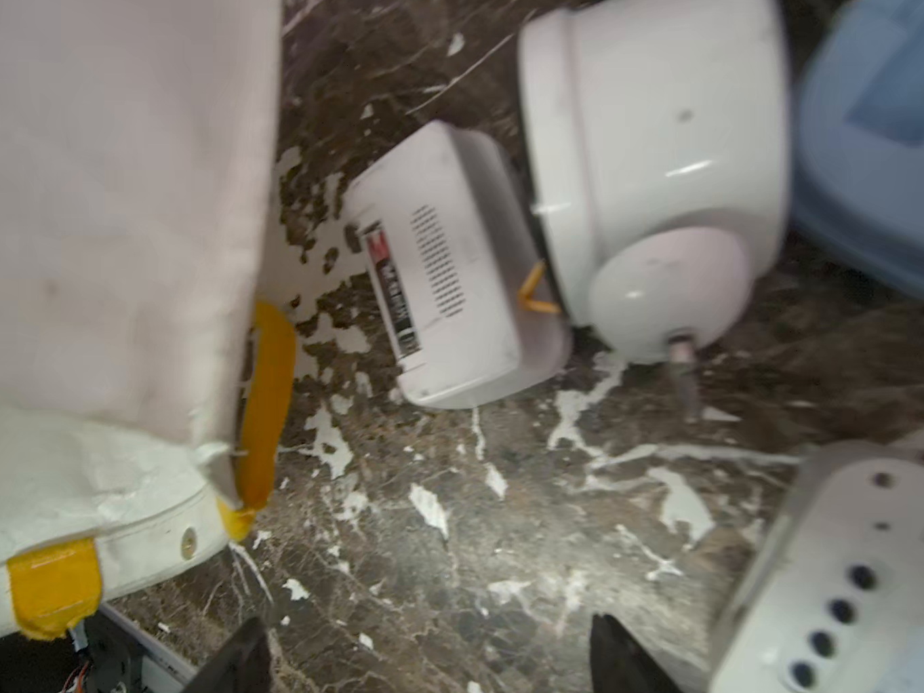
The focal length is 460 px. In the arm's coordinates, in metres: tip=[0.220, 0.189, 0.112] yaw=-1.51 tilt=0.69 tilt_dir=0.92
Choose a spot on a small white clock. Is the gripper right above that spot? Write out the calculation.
Small white clock: pixel (447, 270)
Spot straight below the gripper: (568, 510)
Error right in the image ≈ -0.035 m
Error up in the image ≈ 0.086 m
Image right, in the arm's axes = (cos(yaw), sin(yaw)) = (cos(-1.51), sin(-1.51)) = (0.061, -0.998)
Image up, in the arm's axes = (-sin(yaw), cos(yaw)) = (0.998, 0.061)
Move = error right × image right + error up × image up = -0.035 × (0.061, -0.998) + 0.086 × (0.998, 0.061) = (0.084, 0.040) m
Goal = tip + move = (0.220, 0.189) + (0.084, 0.040) = (0.304, 0.229) m
Distance to move = √(0.084² + 0.040²) = 0.093 m
Lined up (within 0.02 m)? 0.093 ≥ 0.02, so no
